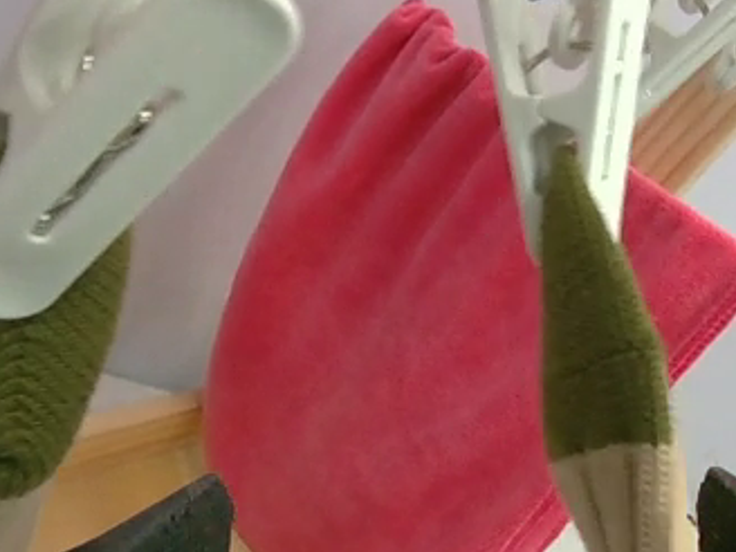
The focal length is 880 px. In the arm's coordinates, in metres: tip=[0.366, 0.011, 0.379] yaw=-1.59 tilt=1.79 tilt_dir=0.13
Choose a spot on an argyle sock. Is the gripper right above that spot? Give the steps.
Argyle sock: at (615, 456)
Going straight down, the gripper lands at: (456, 490)
Offset right in the picture ≈ 0.008 m
Offset up in the picture ≈ -0.016 m, ignoring height (the point only appears above the landing spot because of the viewpoint)
Picture right, in the arm's axes = (cos(yaw), sin(yaw)) = (cos(-1.59), sin(-1.59)) = (-0.019, -1.000)
Picture up, in the arm's axes = (-sin(yaw), cos(yaw)) = (1.000, -0.019)
Move = offset right × picture right + offset up × picture up = 0.008 × (-0.019, -1.000) + (-0.016) × (1.000, -0.019) = (-0.016, -0.008) m
Goal = tip + move = (0.366, 0.011) + (-0.016, -0.008) = (0.350, 0.003) m
Length of the move = √((-0.016)² + (-0.008)²) = 0.018 m
Lined up (within 0.02 m)? 0.018 < 0.02, so yes
